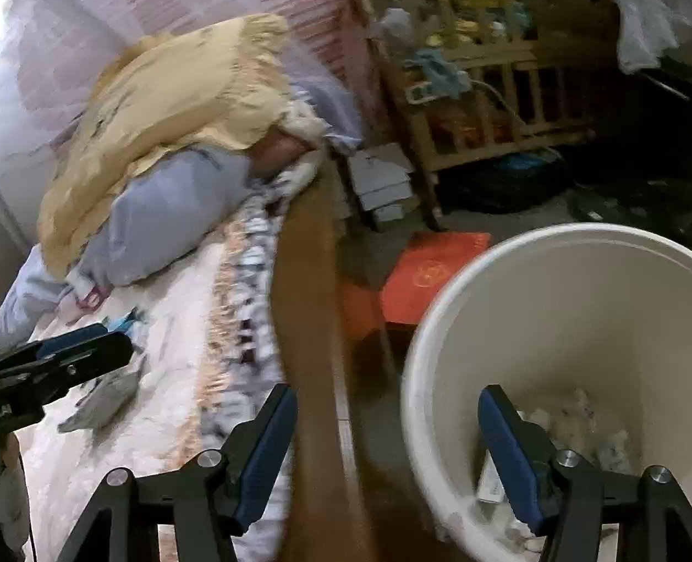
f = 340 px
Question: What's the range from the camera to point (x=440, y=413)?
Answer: 19.4 cm

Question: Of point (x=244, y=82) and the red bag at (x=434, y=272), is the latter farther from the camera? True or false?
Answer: true

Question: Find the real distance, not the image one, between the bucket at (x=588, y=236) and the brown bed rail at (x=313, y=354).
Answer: 23.7 cm

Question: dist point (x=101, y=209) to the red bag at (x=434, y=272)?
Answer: 71.5 cm

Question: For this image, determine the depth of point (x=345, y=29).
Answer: 115.1 cm

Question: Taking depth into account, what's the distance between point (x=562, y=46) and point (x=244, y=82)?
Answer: 87.5 cm

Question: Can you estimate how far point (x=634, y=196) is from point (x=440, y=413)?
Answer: 108.9 cm

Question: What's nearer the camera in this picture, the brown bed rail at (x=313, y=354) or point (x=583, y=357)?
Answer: the brown bed rail at (x=313, y=354)

